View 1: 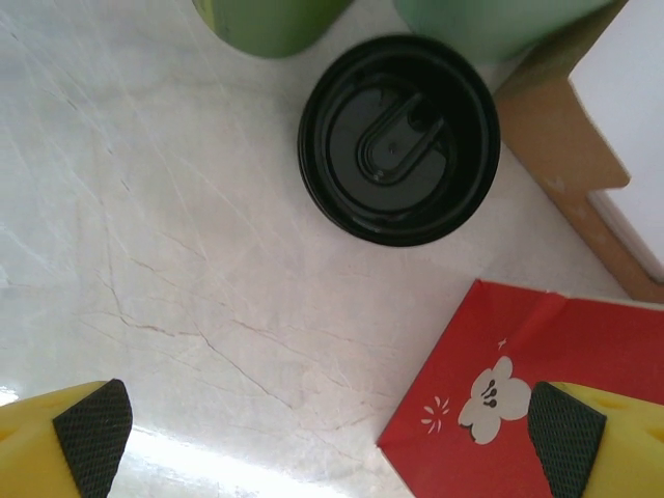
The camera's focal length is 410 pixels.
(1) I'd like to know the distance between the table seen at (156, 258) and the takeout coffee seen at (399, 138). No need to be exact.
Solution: 125 millimetres
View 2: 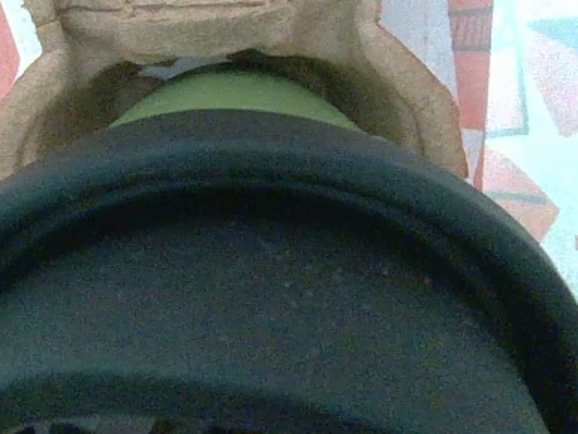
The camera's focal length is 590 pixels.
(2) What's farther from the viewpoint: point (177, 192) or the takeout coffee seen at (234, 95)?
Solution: The takeout coffee seen at (234, 95) sits farther back.
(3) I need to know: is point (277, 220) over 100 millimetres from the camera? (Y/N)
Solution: N
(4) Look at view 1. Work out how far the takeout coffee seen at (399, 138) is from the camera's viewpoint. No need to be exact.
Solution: Maybe 191 millimetres.
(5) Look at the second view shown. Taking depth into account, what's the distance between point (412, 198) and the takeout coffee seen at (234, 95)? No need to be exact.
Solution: That's roughly 54 millimetres.
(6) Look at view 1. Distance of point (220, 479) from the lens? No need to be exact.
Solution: Depth: 199 millimetres.
